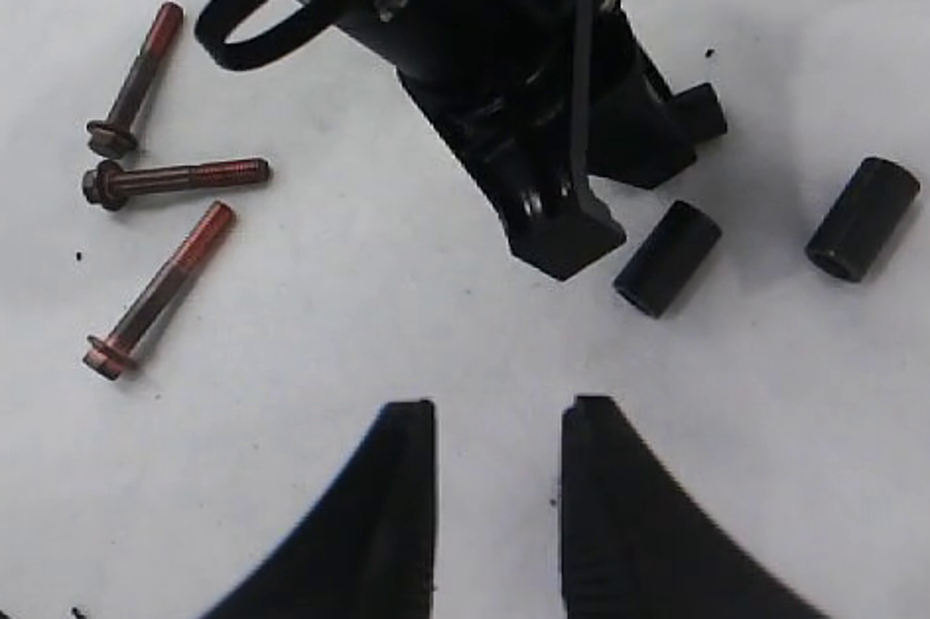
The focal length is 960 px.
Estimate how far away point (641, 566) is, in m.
0.080
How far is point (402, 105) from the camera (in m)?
0.363
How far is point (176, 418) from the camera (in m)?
0.340
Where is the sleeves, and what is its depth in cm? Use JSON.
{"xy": [670, 259], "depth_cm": 29.3}
